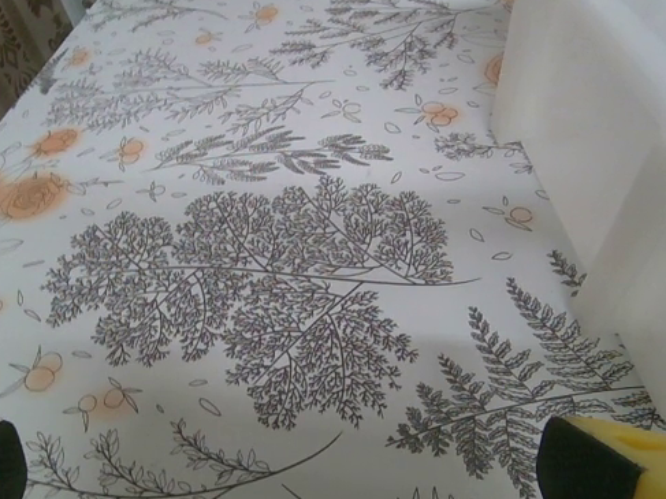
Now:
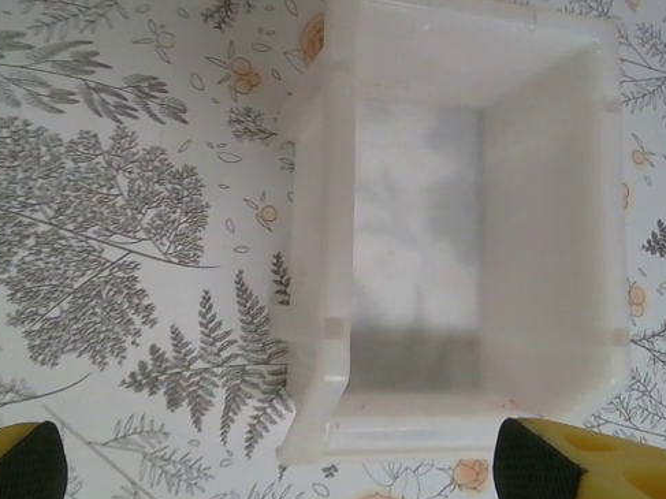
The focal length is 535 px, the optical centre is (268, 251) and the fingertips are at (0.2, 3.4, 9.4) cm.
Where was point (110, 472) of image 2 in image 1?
out of view
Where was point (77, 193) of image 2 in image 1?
[290, 238]
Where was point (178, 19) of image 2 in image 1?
[359, 93]
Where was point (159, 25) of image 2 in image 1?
[342, 101]
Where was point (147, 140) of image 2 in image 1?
[354, 181]
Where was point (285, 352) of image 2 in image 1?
[628, 368]
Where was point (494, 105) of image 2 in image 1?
out of view
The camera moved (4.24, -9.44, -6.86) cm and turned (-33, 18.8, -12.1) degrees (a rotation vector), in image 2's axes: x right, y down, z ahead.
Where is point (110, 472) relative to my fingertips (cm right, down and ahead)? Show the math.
Match in image 1: out of view, so can't triangulate
Estimated depth ~ 22.5 cm
Right of the camera = (x - centre x) * depth / focal length = (110 - 268) * 22.5 / 535 = -6.6 cm
Down from the camera = (y - centre y) * depth / focal length = (472 - 251) * 22.5 / 535 = 9.3 cm
From the fingertips = (right, down, depth) - fingertips = (-6.6, 9.3, 22.5) - (0.2, 3.4, 9.4) = (-6.8, 5.9, 13.1) cm
Between the fingers? no
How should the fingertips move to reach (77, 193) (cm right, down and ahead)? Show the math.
Match in image 1: (290, 238)
Lens distortion: small
Corrected for the turn = (290, 238) rotated by (33, -18.8, 12.1) degrees = (134, -141)
Shift in y = -141 - 193 = -334 px
Pixels from centre = -141 - 251 = -392 px
Depth = (focal length * move down - pixels from centre * move ahead) / shift = (535 * (-9.44) - (-392) * (-6.86)) / (-334) = (-5050.4 - 2689.12) / (-334) = -7739.52 / (-334) = 23.2 cm
Right of the camera = (x - centre x) * depth / focal length = (77 - 268) * 23.2 / 535 = -8.3 cm
Down from the camera = (y - centre y) * depth / focal length = (193 - 251) * 23.2 / 535 = -2.5 cm
From the fingertips = (right, down, depth) - fingertips = (-8.3, -2.5, 23.2) - (0.2, 3.4, 9.4) = (-8.5, -5.9, 13.8) cm
Between the fingers? no
